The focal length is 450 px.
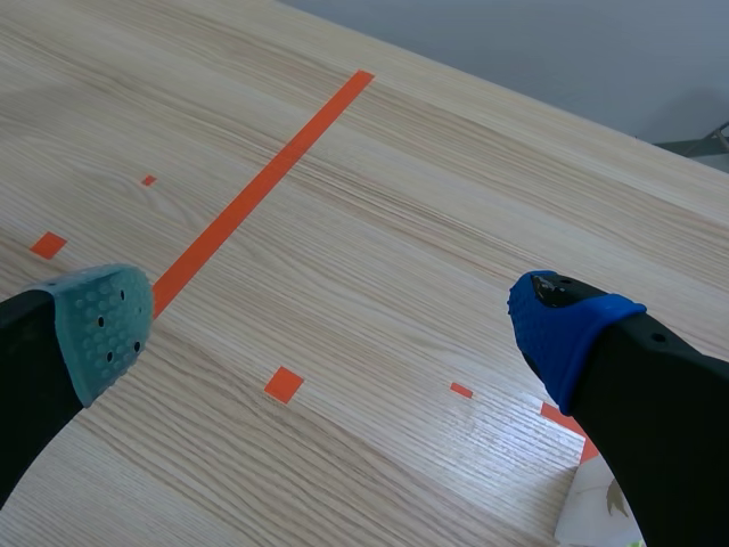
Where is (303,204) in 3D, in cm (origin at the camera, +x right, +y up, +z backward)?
(-5.9, 5.8, -38.4)

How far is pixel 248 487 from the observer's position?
0.885ft

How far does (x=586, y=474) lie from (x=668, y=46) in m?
1.325

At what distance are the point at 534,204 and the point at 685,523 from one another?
36.8 centimetres

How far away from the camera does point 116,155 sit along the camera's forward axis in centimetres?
39.5

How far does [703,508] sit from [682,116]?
169.0 centimetres

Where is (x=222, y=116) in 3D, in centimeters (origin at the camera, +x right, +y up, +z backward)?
(-14.5, 15.0, -43.1)

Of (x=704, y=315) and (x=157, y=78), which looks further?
(x=157, y=78)

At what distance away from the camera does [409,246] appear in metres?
0.372

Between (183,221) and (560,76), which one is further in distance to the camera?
(560,76)

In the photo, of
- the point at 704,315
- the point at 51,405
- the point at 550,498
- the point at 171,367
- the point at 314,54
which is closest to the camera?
the point at 51,405

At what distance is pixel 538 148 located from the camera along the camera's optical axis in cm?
44.5

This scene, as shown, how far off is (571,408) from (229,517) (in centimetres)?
23.7

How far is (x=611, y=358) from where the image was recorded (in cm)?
8.4

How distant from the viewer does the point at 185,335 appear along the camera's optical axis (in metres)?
0.315

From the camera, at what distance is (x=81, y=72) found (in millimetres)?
448

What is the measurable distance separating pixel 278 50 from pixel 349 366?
14.53 inches

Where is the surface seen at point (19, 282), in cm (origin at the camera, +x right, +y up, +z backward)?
(-26.0, -0.8, -32.5)

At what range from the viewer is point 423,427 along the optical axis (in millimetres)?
298

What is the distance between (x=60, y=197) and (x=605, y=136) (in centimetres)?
52.0

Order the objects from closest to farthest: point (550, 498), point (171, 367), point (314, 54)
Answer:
point (550, 498) → point (171, 367) → point (314, 54)

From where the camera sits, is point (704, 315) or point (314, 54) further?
point (314, 54)

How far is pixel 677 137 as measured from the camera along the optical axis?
1.449m
